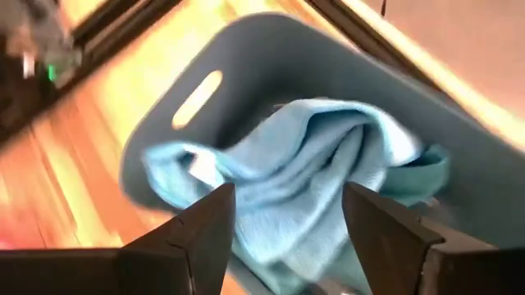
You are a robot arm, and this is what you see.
How far does the towel at 303,180 sit to either side of the jaws? 1.6 centimetres to the right
I'd like the distance from the camera to the towel at 303,180. 19.4 centimetres
